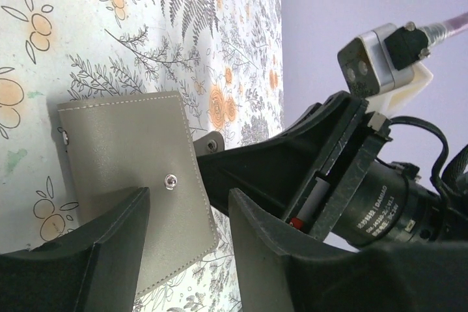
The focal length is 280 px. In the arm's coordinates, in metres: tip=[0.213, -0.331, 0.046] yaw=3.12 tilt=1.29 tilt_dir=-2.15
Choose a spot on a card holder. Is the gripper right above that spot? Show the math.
Card holder: pixel (131, 152)
Going straight down, the gripper lands at: (159, 192)
Offset right in the image: about -0.018 m
Offset up in the image: about 0.022 m
Image right, in the arm's axes = (cos(yaw), sin(yaw)) = (cos(3.12), sin(3.12)) = (-1.000, 0.022)
Image up, in the arm's axes = (-sin(yaw), cos(yaw)) = (-0.022, -1.000)
Move = offset right * image right + offset up * image up = -0.018 * (-1.000, 0.022) + 0.022 * (-0.022, -1.000) = (0.018, -0.022) m
Target = tip + move = (0.213, -0.331) + (0.018, -0.022) = (0.231, -0.353) m
Distance to move = sqrt(0.018^2 + (-0.022)^2) = 0.028 m
Lined up (within 0.02 m)? 0.028 >= 0.02, so no
